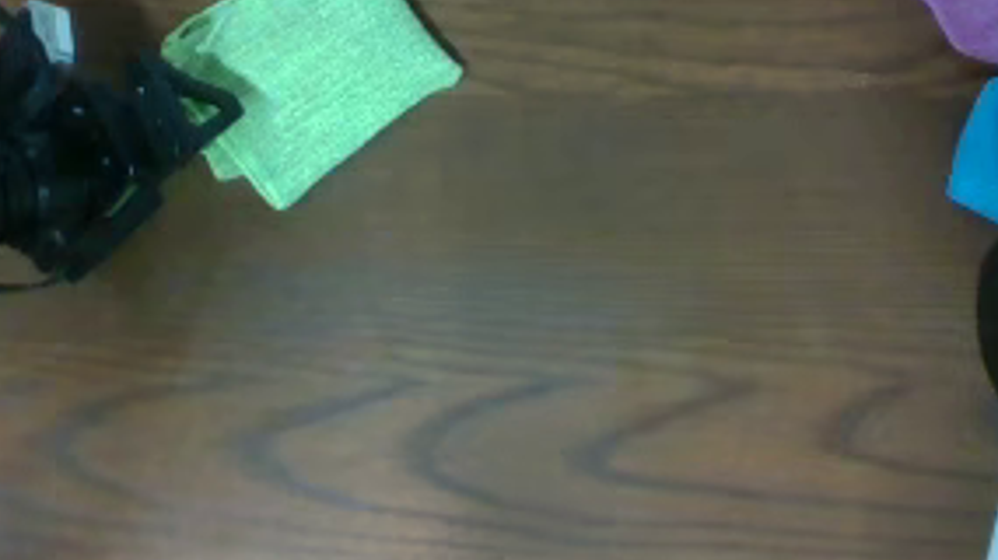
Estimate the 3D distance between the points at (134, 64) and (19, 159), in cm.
8.1
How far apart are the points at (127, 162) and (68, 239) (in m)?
0.07
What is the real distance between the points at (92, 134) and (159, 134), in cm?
3.4
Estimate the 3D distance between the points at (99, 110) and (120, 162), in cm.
2.9
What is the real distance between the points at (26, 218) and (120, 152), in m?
0.06
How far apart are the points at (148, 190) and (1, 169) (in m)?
0.08
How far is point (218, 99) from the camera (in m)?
0.87
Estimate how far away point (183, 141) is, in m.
0.81
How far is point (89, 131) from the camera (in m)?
0.82
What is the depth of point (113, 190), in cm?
81.4
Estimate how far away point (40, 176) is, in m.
0.80
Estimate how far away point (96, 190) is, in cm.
82.3
